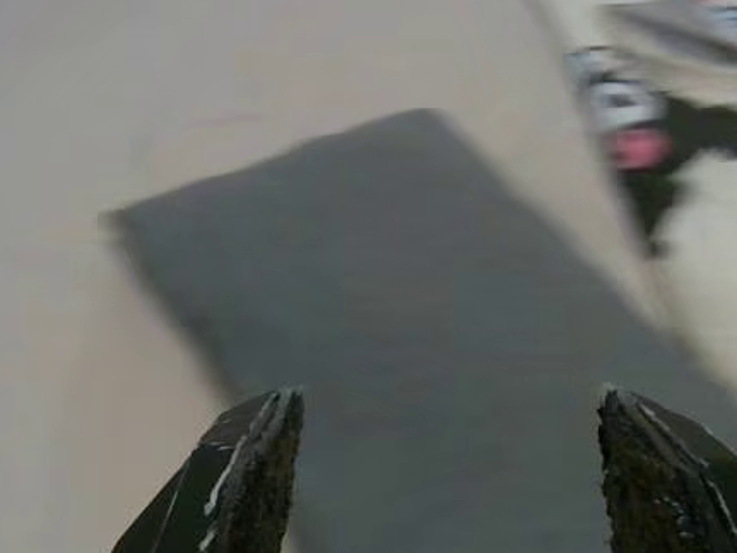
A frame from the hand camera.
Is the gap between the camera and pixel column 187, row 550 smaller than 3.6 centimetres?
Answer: No.
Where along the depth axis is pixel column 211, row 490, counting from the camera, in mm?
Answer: 80 millimetres.
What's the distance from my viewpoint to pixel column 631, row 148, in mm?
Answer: 592 millimetres.
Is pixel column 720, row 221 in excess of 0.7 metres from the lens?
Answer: No.
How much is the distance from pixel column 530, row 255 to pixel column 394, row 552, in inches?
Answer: 8.3 inches.
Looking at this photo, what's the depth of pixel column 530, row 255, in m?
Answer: 0.455 metres.
